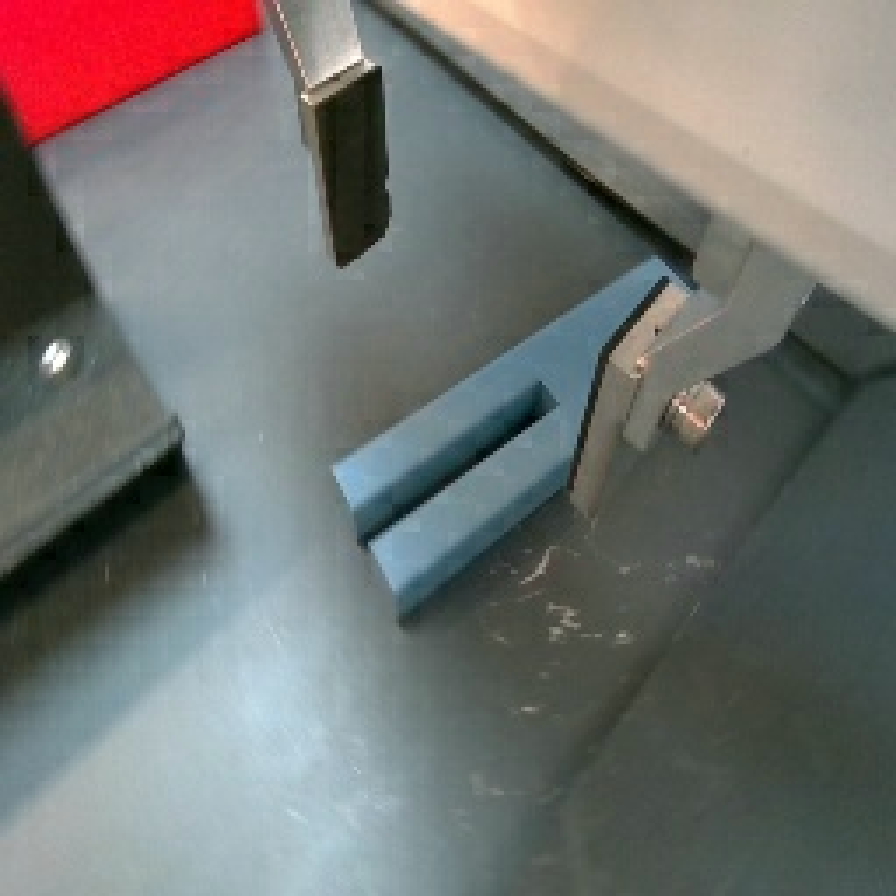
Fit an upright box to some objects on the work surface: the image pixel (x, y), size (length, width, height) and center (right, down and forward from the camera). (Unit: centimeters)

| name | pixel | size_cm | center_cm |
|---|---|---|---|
| blue slotted block | [449, 481] | [14.6, 4.1, 1.5] | [3.5, -0.8, 19.4] |

